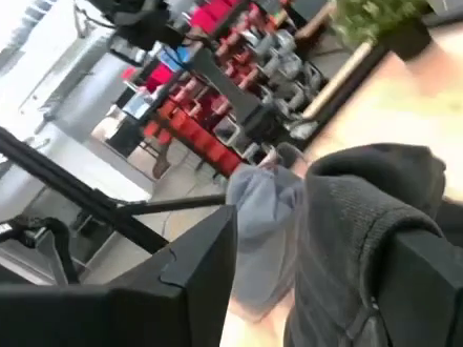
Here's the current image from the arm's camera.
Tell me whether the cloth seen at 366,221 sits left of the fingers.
no
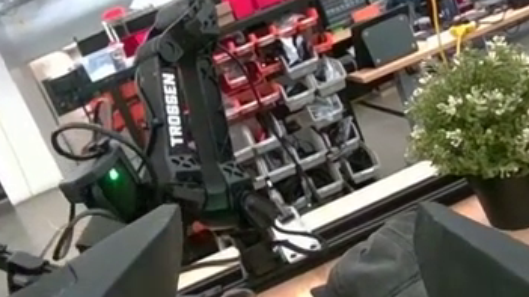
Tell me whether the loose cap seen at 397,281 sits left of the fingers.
no
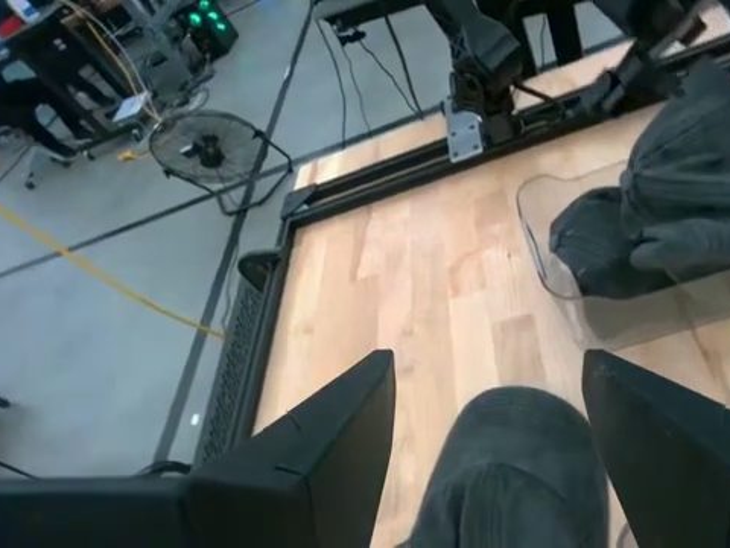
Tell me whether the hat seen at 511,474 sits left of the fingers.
no
